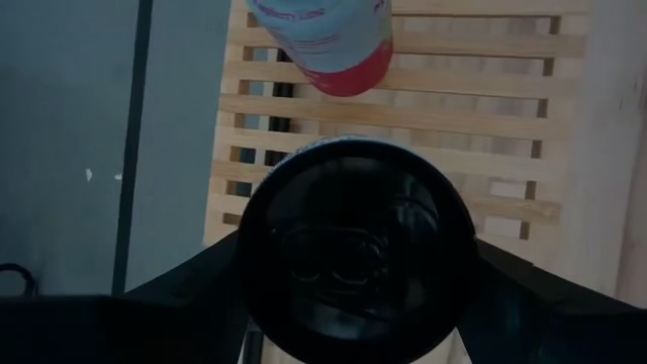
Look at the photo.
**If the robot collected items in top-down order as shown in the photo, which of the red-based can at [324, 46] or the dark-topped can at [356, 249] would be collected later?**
the dark-topped can

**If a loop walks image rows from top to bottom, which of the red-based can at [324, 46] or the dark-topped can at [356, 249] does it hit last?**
the dark-topped can

